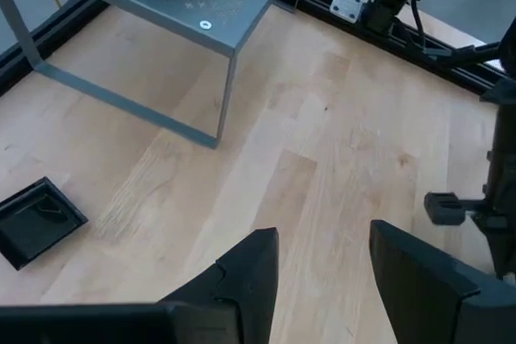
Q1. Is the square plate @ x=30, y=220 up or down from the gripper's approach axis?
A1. down

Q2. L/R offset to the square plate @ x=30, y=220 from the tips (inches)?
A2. left 9.7

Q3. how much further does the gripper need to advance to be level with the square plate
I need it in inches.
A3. 6.2

